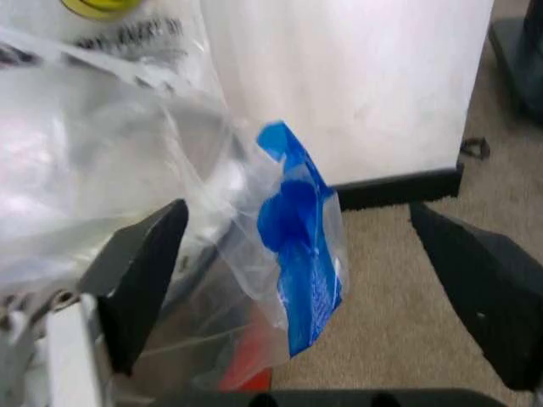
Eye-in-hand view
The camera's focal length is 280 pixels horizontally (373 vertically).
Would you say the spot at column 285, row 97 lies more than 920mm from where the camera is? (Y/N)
N.
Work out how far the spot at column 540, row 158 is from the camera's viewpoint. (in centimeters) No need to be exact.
Approx. 56cm.
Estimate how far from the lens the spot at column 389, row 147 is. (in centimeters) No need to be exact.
Approx. 49cm.
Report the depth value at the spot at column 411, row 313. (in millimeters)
Approx. 404mm.
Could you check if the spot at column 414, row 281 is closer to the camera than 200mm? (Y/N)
N.
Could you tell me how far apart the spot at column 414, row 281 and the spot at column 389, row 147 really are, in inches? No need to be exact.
Approx. 7in.
